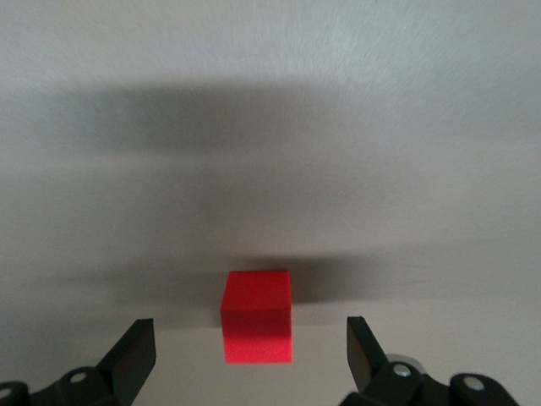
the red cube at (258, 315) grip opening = 3.4 cm
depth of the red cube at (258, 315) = 15.6 cm
